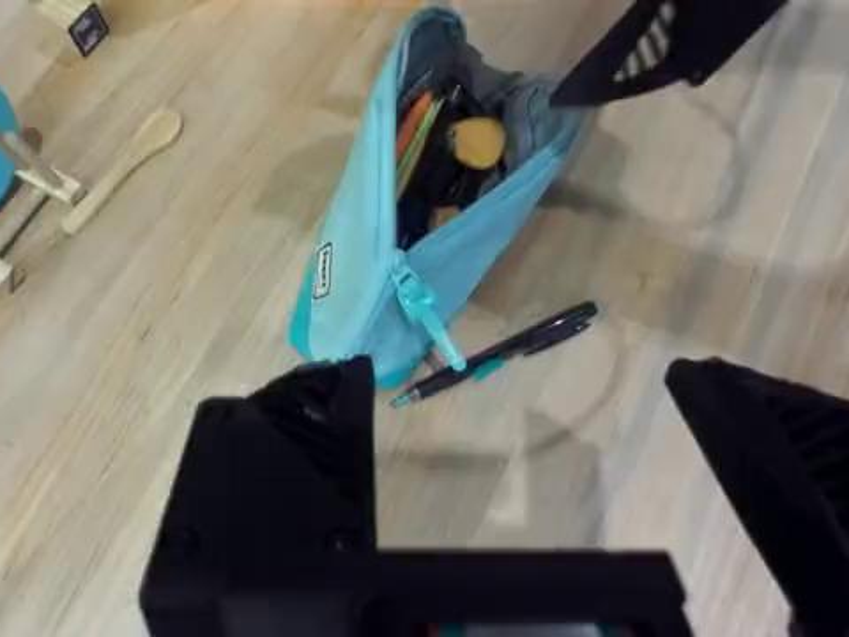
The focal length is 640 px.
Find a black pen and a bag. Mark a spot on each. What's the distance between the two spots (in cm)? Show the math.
Black pen: pixel (568, 324), depth ≈ 40.8 cm
Bag: pixel (384, 292), depth ≈ 32.4 cm
Offset in the image plane ≈ 11.9 cm
Depth offset = 40.8 - 32.4 = 8.4 cm
Distance = sqrt(offset in the image plane^2 + depth offset^2) = sqrt(11.9^2 + 8.4^2) = 14.6 cm
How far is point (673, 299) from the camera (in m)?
0.42
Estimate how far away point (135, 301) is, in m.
0.42
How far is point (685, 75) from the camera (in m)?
0.28
